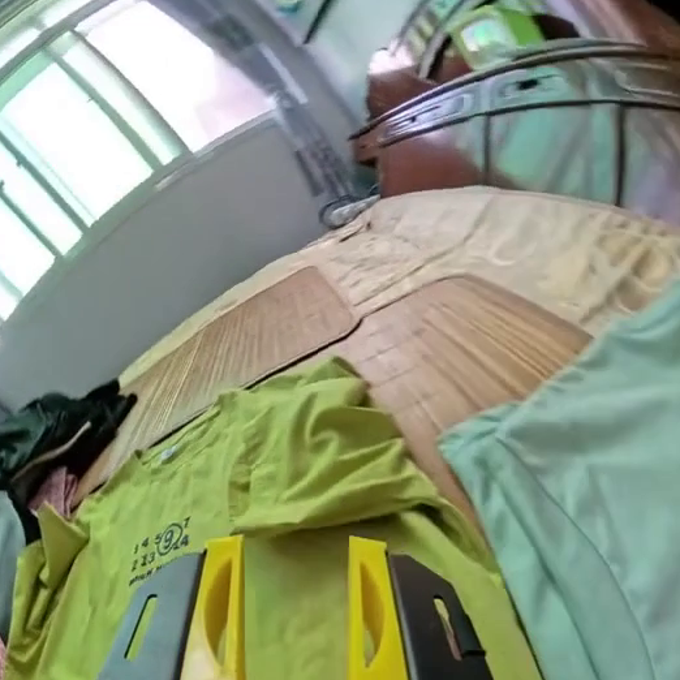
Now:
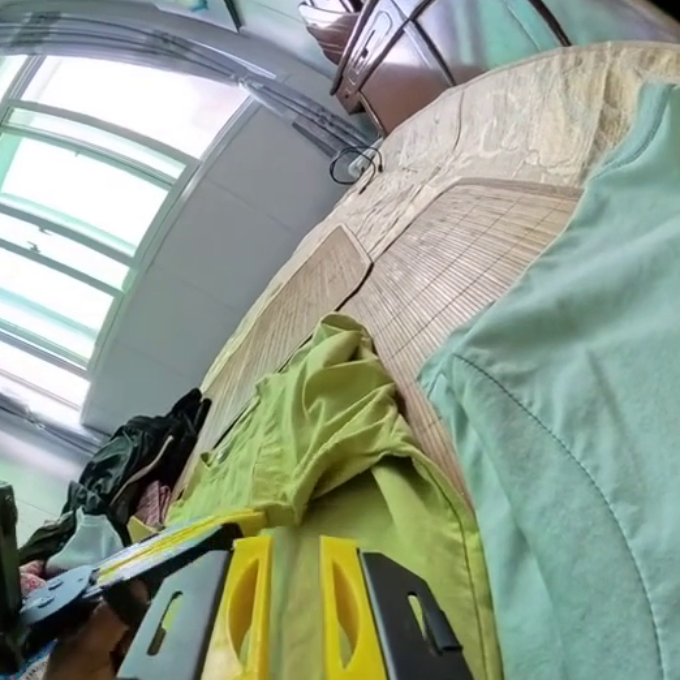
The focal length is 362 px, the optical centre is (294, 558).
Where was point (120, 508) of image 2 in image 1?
[20, 488]
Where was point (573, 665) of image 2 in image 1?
[595, 657]
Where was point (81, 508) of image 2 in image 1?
out of view
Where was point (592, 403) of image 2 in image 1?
[590, 500]
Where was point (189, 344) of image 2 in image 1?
[112, 333]
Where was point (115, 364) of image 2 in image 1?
[30, 330]
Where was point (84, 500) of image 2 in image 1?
out of view
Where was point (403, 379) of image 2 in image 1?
[407, 435]
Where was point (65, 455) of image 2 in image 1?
out of view
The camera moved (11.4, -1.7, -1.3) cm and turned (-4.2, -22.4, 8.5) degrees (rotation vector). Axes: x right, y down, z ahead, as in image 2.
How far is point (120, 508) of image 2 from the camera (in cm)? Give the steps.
In image 1: (20, 488)
Lens distortion: too large to triangulate
Depth by eye ≈ 90.8 cm
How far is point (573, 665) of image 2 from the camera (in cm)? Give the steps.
In image 1: (595, 657)
Lens distortion: too large to triangulate
Depth by eye ≈ 8.8 cm
